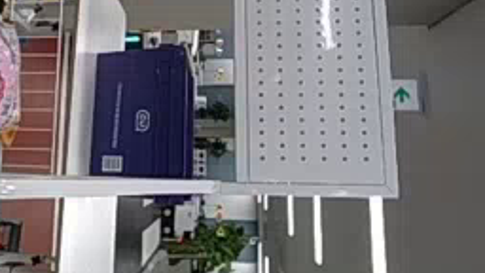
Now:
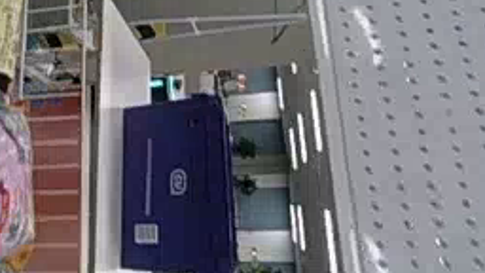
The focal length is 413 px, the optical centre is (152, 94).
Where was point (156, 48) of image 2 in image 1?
[132, 2]
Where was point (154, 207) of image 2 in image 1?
[120, 141]
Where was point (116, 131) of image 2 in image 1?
[90, 75]
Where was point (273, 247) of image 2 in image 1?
[238, 207]
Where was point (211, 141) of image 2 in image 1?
[173, 86]
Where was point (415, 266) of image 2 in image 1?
[283, 146]
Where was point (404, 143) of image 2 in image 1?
[287, 64]
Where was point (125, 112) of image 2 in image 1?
[99, 57]
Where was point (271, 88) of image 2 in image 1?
hidden
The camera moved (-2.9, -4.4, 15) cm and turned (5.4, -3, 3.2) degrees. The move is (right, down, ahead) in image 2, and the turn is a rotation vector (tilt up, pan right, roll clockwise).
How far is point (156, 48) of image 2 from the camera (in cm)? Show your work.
Same point in image 1: (132, 2)
Lens distortion: small
With the camera's turn undone = (132, 2) rotated by (-5.4, 3, -3.2) degrees = (150, 43)
Parallax in x = 150 - 156 = -6 px, too small to triangulate
Estimated depth ≈ 249.4 cm
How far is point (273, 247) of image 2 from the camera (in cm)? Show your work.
Same point in image 1: (238, 207)
Lens distortion: small
With the camera's turn undone = (238, 207) rotated by (-5.4, 3, -3.2) degrees = (271, 246)
Parallax in x = 271 - 273 = -2 px, too small to triangulate
Estimated depth ≈ 1052.5 cm
